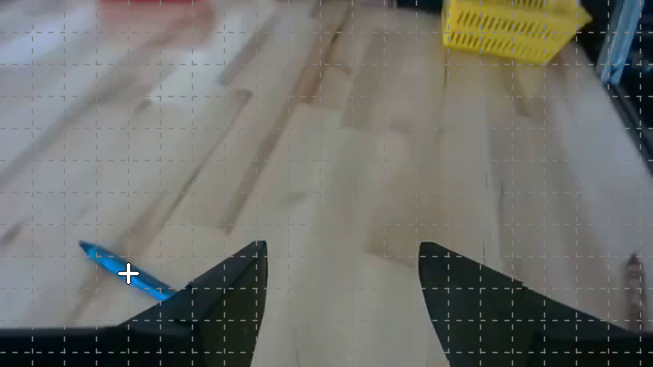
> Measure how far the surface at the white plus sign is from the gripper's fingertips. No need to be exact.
15 centimeters
